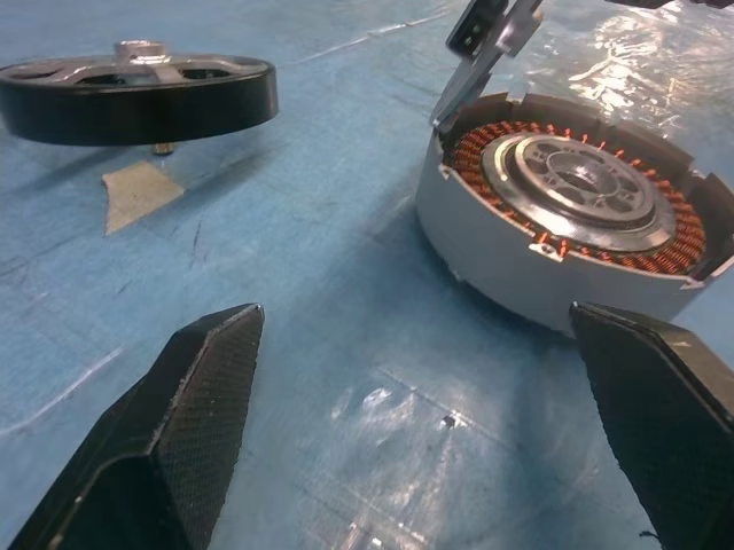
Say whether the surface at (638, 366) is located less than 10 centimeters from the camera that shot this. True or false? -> True.
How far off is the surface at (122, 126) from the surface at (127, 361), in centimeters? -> 6.1
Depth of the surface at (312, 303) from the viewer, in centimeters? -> 12.1
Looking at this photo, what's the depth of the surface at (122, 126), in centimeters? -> 11.5
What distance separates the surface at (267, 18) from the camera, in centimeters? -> 25.9
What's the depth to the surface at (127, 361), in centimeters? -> 10.1
